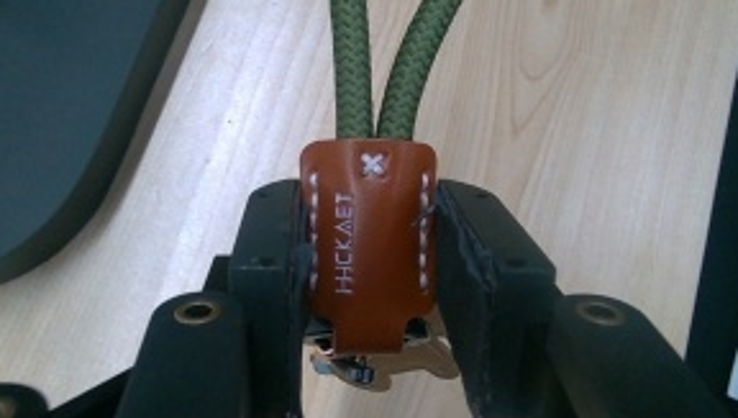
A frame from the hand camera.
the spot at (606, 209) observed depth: 27 centimetres
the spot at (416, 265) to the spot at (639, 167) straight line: 21 centimetres
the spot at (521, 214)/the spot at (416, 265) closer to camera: the spot at (416, 265)
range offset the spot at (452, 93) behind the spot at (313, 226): 17 centimetres
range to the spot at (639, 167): 27 centimetres
